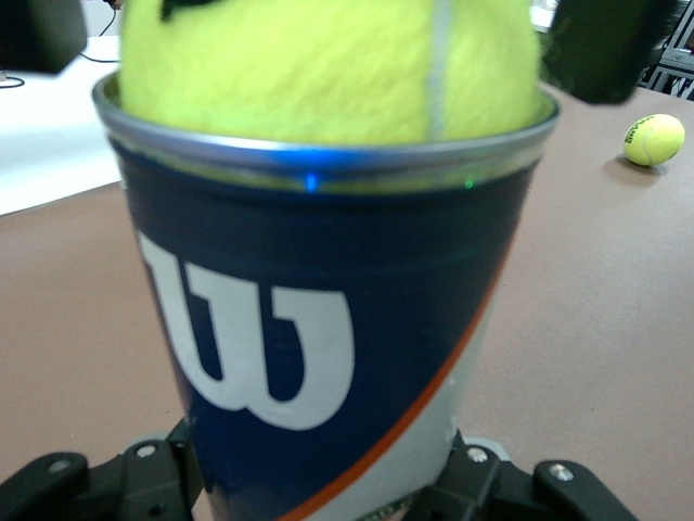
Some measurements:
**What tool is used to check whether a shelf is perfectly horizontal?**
A spirit level

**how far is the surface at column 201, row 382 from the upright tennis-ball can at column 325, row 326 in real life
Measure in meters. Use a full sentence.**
Taking depth into account, the upright tennis-ball can at column 325, row 326 and the surface at column 201, row 382 are 0.031 m apart.

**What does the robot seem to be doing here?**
Gripping or handling a Wilson container

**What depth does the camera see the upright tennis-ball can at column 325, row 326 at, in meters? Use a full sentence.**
The depth of the upright tennis-ball can at column 325, row 326 is 0.066 m.

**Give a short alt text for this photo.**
Close-up of a navy Wilson can and tennis balls

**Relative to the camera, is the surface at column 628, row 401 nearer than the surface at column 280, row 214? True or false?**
False

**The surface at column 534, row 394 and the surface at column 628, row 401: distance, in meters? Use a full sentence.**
The surface at column 534, row 394 and the surface at column 628, row 401 are 0.065 m apart.

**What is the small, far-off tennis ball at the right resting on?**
A brownish tabletop

